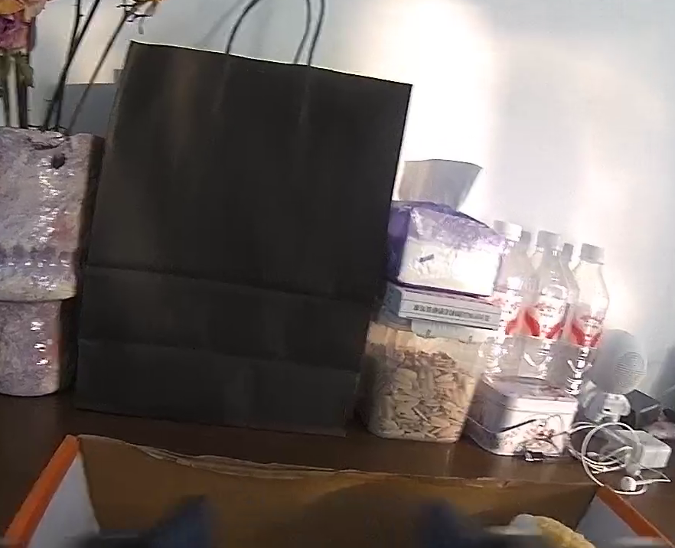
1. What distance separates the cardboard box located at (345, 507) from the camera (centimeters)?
29.9 centimetres
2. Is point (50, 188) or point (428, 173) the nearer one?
point (50, 188)
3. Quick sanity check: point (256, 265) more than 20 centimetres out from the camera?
yes
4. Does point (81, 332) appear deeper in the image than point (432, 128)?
no
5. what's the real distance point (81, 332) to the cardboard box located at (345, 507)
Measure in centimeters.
28.8 centimetres
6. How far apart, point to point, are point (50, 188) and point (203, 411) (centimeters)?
23.7 centimetres
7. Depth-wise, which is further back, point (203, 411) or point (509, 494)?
point (203, 411)
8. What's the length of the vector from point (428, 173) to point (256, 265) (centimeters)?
19.3 centimetres
